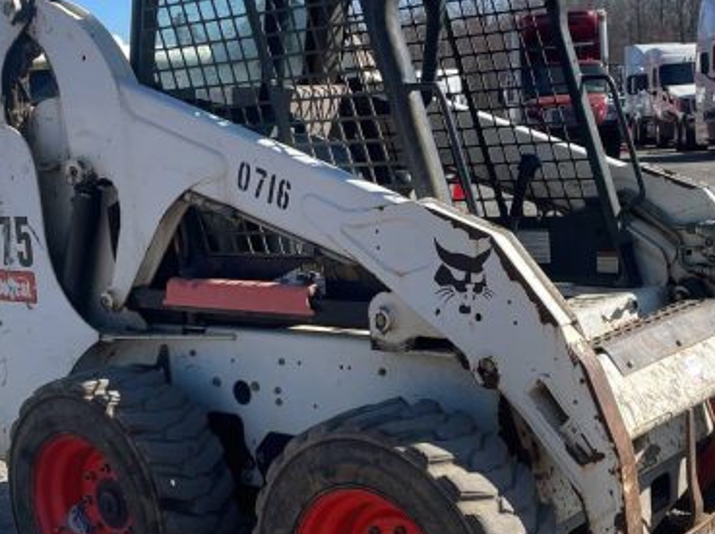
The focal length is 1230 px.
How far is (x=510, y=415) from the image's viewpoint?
3539 millimetres

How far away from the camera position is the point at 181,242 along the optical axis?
14.8 ft

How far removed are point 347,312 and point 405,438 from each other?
26.9 inches

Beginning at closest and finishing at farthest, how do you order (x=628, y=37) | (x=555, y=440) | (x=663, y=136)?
1. (x=555, y=440)
2. (x=663, y=136)
3. (x=628, y=37)

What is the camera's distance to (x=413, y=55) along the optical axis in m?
4.64

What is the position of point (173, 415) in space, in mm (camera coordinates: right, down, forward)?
(-606, 490, 4087)

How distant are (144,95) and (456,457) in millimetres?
1793

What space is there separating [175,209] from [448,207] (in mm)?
1161

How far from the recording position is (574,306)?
4047 millimetres

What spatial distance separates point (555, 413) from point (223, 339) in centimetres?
141

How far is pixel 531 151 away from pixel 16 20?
2.00m

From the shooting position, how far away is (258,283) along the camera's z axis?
415 cm

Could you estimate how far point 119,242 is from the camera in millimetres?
4514

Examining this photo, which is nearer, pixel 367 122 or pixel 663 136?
pixel 367 122

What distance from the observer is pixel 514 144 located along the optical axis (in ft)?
15.7

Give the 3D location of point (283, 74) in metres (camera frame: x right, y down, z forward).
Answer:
(-0.25, -0.65, 4.18)

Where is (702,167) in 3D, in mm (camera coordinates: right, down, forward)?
(6799, -1968, 24040)

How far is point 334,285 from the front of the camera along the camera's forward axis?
13.4ft

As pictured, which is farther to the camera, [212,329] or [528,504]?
[212,329]

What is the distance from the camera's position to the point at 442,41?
4.73 metres

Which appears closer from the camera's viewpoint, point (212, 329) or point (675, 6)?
point (212, 329)

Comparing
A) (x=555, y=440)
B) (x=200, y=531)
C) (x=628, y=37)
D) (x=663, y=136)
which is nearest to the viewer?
(x=555, y=440)

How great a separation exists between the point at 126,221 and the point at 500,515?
1903 mm
